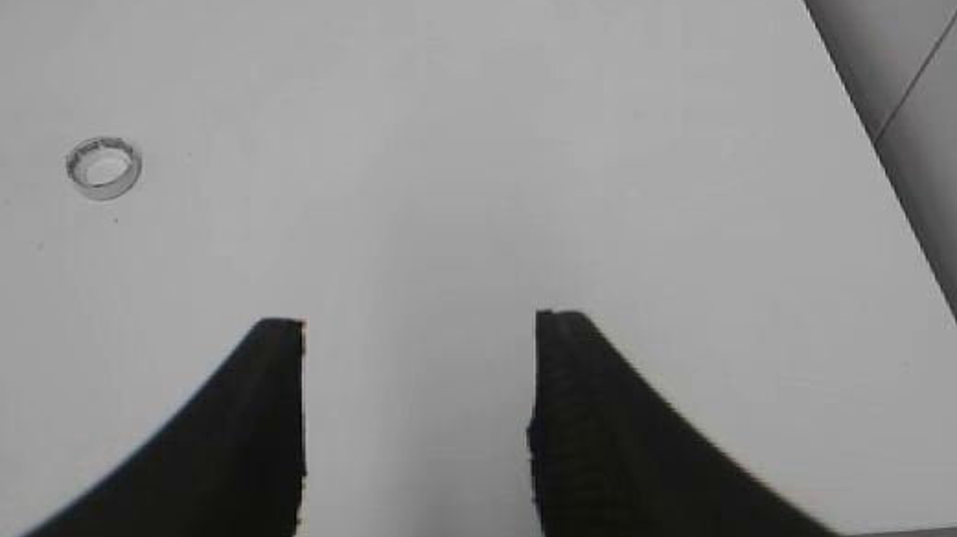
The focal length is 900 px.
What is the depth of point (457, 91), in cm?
46.0
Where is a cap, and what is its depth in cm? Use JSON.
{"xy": [105, 170], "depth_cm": 42.6}
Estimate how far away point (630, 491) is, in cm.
7.7
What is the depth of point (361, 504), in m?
0.337
